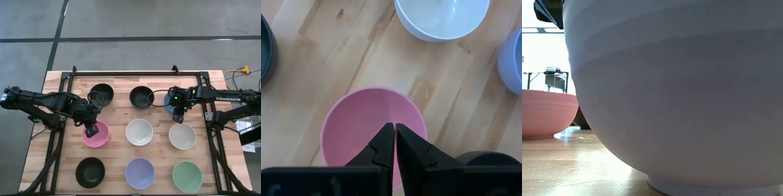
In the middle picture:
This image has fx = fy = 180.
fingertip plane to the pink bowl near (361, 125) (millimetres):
179
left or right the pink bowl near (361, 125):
left
